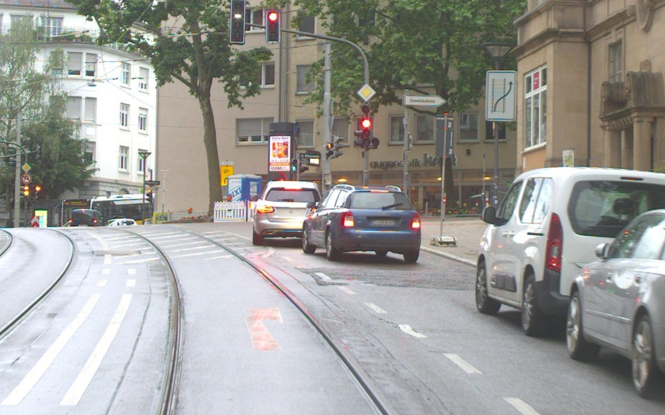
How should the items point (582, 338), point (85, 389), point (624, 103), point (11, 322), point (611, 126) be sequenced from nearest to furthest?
point (85, 389) < point (582, 338) < point (11, 322) < point (624, 103) < point (611, 126)

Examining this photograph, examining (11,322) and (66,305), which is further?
(66,305)

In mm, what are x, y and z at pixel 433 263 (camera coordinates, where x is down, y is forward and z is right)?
(1031, 30888, 1853)

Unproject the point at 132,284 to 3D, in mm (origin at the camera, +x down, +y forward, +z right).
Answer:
(1054, 22865, -2748)

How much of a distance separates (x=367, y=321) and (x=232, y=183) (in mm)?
61640

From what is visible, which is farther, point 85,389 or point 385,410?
point 85,389

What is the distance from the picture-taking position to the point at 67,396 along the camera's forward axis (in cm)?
1146

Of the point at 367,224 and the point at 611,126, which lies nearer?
the point at 367,224

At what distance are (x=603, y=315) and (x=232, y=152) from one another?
215 ft

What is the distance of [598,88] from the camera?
4330cm

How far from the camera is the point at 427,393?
12.0 meters

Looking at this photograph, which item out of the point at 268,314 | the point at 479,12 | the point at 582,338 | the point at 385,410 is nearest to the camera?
the point at 385,410

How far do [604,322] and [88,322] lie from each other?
561 centimetres

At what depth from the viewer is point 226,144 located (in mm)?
79407

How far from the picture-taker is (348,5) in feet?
252

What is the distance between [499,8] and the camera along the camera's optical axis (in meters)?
67.5

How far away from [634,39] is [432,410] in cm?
3128

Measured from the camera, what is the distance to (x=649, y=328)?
12.7 m

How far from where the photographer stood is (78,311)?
60.0ft

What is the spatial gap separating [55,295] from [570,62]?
81.9ft

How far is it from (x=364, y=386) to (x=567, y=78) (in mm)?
31936

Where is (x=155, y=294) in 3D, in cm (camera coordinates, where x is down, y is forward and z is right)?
(109, 2100, -223)

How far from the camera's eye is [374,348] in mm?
14889
